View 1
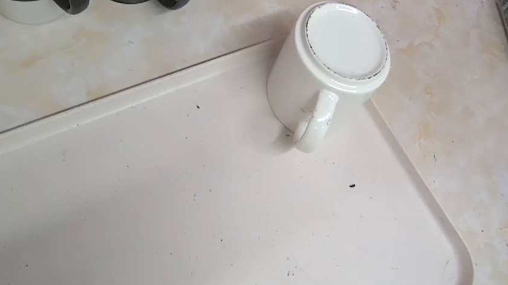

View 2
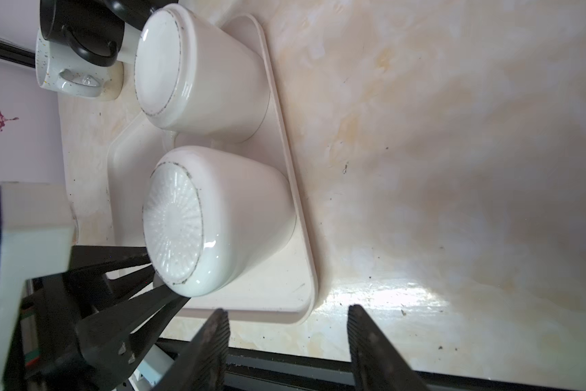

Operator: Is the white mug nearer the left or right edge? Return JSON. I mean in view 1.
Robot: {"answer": "right"}
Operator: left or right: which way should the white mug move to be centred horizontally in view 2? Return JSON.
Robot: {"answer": "right"}
